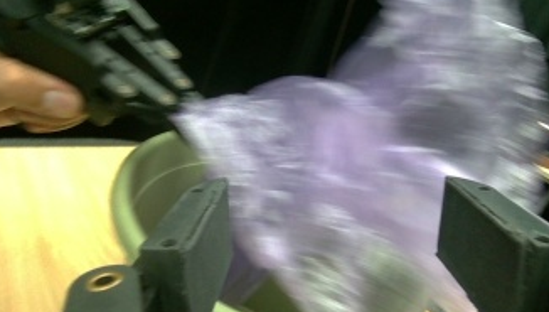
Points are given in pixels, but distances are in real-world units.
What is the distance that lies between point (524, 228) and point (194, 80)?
5.102ft

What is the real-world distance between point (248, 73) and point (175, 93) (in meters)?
1.44

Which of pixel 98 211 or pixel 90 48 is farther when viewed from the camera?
pixel 98 211

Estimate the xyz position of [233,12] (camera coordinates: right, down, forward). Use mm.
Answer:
(-156, -553, 1460)

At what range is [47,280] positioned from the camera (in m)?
0.36

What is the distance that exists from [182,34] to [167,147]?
125.7cm

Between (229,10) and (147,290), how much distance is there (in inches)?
59.35

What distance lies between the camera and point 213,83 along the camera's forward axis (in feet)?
5.18

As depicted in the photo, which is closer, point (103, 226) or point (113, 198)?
point (113, 198)

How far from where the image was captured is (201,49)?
1490 mm

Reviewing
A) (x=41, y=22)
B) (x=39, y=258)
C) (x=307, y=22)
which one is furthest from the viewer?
(x=307, y=22)

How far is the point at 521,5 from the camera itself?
1.76 m

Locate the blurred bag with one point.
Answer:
[384, 181]

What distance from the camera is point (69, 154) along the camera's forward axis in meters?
0.55

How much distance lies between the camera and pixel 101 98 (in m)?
0.20

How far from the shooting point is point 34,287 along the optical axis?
352 mm

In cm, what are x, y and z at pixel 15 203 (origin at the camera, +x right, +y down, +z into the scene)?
(-29.3, 5.4, 43.5)

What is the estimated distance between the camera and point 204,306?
7.6 cm
